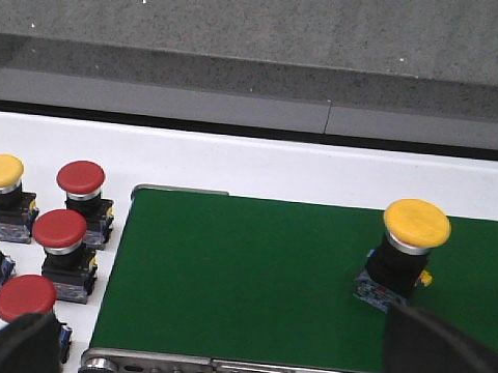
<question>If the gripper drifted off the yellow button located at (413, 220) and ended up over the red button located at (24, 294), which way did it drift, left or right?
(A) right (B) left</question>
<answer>B</answer>
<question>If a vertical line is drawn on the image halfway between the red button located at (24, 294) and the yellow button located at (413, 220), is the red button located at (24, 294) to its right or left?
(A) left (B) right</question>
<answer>A</answer>
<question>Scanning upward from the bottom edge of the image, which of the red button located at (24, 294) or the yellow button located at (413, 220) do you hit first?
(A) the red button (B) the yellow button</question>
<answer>A</answer>
